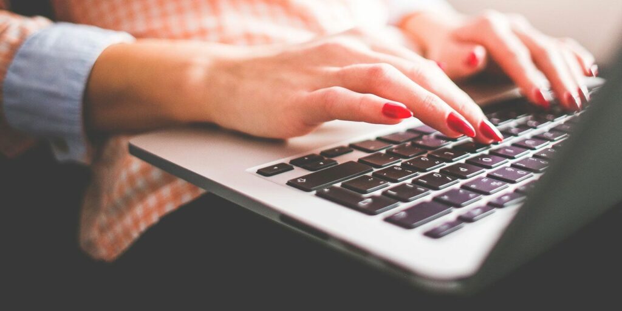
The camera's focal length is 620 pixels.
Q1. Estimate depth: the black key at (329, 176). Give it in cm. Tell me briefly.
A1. Somewhere near 29.3 centimetres.

